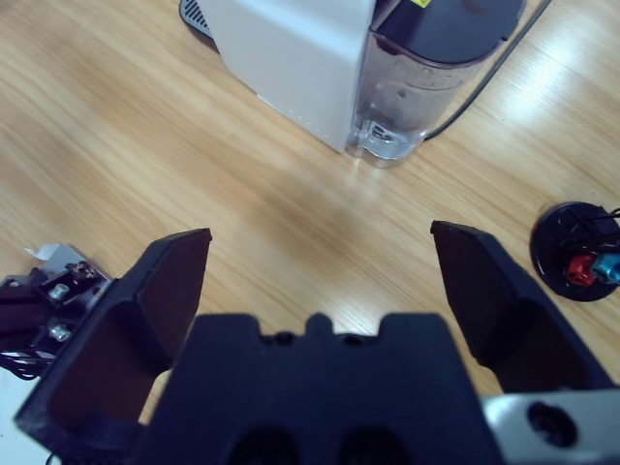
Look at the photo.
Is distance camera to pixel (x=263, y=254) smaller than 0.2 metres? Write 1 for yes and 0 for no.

0

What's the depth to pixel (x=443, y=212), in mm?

Roughly 327 millimetres from the viewpoint.

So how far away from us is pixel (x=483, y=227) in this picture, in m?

0.325 metres, roughly.

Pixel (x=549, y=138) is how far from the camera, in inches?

The camera is 13.2 inches from pixel (x=549, y=138).

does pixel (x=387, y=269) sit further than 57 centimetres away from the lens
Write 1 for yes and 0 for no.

0

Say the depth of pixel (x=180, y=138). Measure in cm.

Estimated at 34.1 centimetres.

